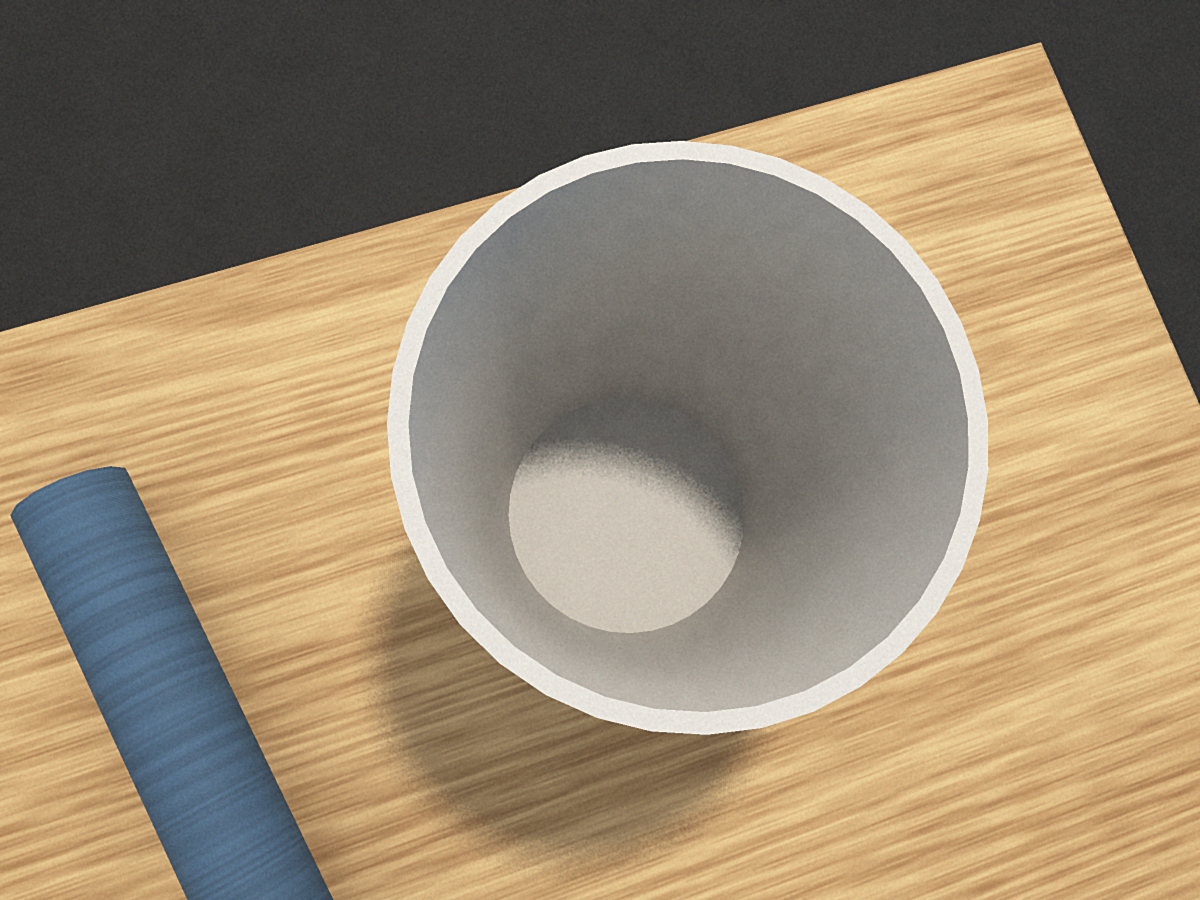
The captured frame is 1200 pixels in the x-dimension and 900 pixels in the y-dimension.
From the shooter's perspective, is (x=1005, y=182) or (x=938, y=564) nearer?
(x=938, y=564)

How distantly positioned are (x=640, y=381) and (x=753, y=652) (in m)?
0.08

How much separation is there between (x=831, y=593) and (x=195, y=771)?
13.0 cm

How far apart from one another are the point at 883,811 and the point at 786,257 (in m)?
0.14

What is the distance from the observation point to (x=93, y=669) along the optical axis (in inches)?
8.56

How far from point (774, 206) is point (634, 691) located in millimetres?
79

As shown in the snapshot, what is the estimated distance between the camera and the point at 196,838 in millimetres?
211

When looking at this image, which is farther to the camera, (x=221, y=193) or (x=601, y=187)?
(x=221, y=193)

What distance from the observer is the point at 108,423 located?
25.0 centimetres

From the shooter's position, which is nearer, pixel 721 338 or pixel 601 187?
pixel 601 187

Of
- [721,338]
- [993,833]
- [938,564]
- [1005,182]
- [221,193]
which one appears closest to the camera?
[938,564]

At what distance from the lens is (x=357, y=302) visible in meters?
0.26

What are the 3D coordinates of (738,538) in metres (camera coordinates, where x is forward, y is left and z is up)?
(0.252, -0.033, -0.021)

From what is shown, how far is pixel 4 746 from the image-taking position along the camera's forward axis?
235mm

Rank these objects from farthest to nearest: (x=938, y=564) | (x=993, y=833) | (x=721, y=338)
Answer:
(x=993, y=833) > (x=721, y=338) > (x=938, y=564)

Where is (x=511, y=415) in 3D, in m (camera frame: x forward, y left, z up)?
(0.223, 0.018, 0.007)

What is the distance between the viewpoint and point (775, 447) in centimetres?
22.9

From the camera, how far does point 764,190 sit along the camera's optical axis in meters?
0.17

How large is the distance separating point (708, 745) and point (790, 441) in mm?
75

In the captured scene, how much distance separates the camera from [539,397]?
0.762 feet

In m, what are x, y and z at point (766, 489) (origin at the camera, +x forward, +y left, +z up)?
(0.238, -0.037, -0.009)

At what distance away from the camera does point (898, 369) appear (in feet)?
0.58

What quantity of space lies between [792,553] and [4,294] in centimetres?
121.1
